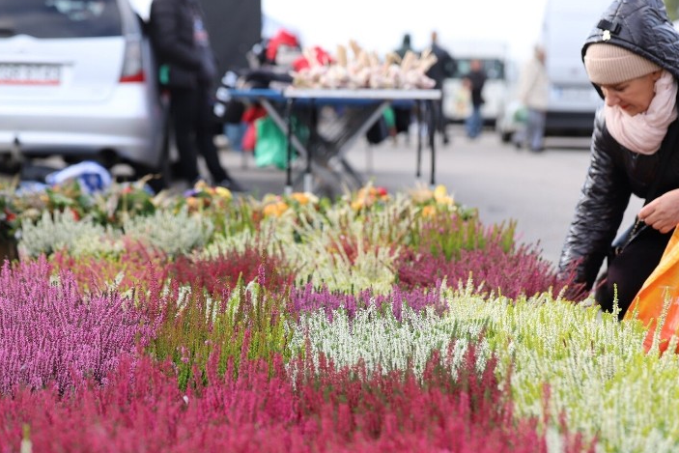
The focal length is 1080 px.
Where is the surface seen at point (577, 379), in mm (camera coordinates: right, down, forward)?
(590, 379, 2674)

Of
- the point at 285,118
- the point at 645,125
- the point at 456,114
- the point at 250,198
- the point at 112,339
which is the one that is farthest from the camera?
the point at 456,114

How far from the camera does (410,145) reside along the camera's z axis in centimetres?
2487

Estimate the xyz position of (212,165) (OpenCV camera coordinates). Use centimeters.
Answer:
(-128, -61, 1083)

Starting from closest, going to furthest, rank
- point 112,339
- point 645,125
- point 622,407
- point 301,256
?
point 622,407, point 112,339, point 645,125, point 301,256

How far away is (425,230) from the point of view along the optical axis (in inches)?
201

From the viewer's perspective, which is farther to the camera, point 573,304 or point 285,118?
point 285,118

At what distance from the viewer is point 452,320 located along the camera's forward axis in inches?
131

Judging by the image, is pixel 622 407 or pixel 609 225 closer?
pixel 622 407

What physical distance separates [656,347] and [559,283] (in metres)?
1.29

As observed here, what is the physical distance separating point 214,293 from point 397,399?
3.95ft

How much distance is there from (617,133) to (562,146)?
19.8 m

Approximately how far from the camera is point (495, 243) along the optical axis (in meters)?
4.93

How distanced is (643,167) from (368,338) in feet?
5.14

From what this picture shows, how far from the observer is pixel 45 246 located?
5626 millimetres

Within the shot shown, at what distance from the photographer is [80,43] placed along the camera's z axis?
29.5ft

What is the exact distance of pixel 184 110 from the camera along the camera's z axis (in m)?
10.2

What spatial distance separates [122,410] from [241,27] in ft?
48.8

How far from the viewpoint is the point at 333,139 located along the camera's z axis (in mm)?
10997

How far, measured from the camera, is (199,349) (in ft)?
10.3

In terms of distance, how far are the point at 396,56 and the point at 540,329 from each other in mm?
7023

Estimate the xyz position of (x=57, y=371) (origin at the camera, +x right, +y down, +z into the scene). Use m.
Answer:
(-0.80, 0.41, 3.04)

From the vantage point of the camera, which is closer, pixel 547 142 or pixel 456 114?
pixel 547 142
